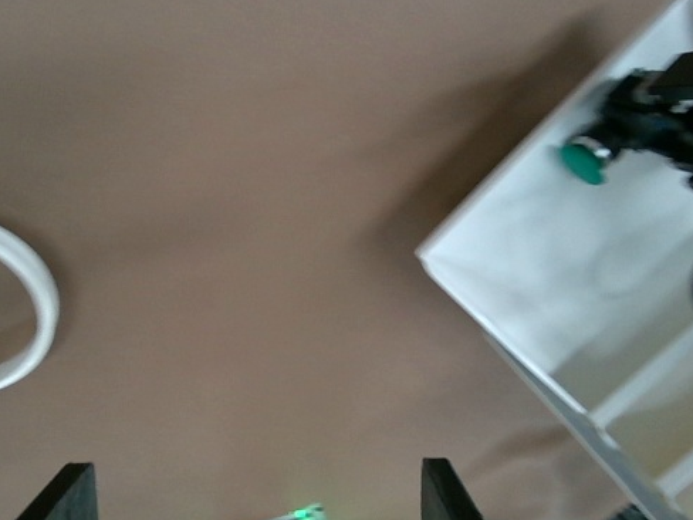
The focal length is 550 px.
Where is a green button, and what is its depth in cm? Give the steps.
Location: (578, 158)
Opposite edges: (562, 145), (603, 181)
Apparent span = sqrt((603 - 562)**2 + (181 - 145)**2) = 55 px
Actual span ~ 3.9 cm
Depth = focal length * actual span / apparent span = 550 * 3.9 / 55 = 39.0 cm
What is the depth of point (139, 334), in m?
0.483
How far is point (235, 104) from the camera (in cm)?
40.3
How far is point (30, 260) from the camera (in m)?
0.414
